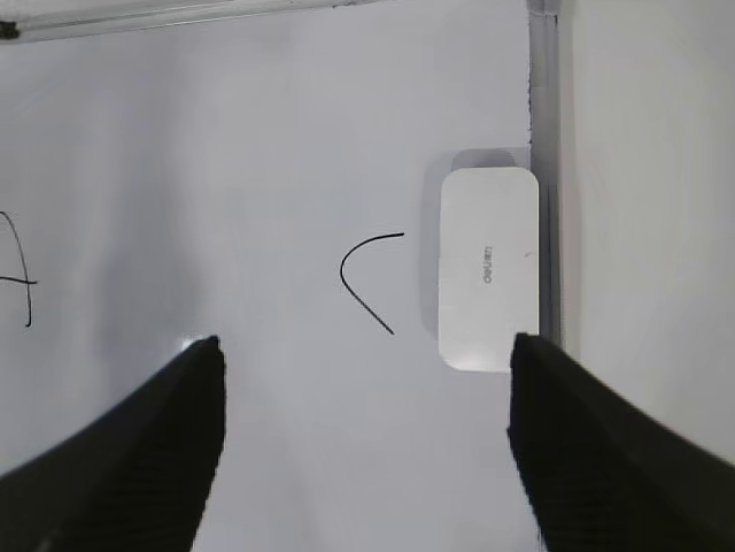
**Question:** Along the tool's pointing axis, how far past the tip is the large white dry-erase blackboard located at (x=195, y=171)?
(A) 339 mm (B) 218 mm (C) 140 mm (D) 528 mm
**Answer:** A

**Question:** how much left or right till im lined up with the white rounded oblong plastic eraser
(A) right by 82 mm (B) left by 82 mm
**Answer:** A

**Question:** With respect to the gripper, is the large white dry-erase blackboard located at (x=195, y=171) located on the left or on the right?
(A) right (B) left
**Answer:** B

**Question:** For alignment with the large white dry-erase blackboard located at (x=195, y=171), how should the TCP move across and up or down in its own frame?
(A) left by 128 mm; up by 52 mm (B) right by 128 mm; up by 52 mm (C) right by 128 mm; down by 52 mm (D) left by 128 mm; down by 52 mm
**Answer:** D

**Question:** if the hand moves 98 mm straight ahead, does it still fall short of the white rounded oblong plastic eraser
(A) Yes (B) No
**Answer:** A

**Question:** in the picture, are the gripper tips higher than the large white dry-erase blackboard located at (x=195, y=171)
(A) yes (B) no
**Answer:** B

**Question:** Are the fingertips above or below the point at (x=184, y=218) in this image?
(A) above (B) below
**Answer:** B

